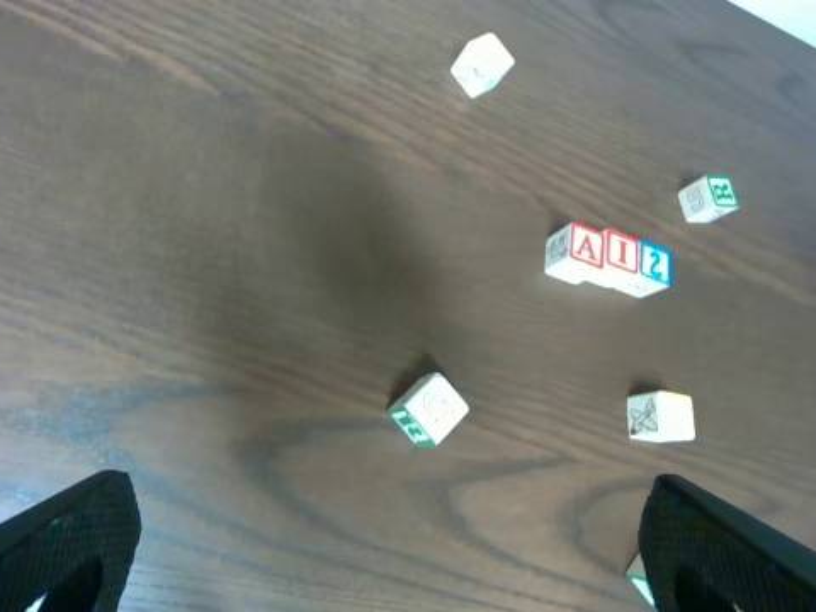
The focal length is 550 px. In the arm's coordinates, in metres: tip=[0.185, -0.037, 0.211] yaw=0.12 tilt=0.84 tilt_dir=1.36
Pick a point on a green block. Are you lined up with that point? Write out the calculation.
Green block: at (405, 419)
Going straight down, the gripper lands at: (235, 493)
Gap right in the image ≈ 0.090 m
Gap up in the image ≈ 0.043 m
Image right, in the arm's axes = (cos(yaw), sin(yaw)) = (cos(0.12), sin(0.12)) = (0.993, 0.120)
Image up, in the arm's axes = (-sin(yaw), cos(yaw)) = (-0.120, 0.993)
Move = gap right · image right + gap up · image up = 0.090 · (0.993, 0.120) + 0.043 · (-0.120, 0.993) = (0.084, 0.053) m
New position = tip + move = (0.185, -0.037) + (0.084, 0.053) = (0.269, 0.016) m
Distance to move = √(0.084² + 0.053²) = 0.099 m
Lined up (within 0.02 m)? 0.099 ≥ 0.02, so no
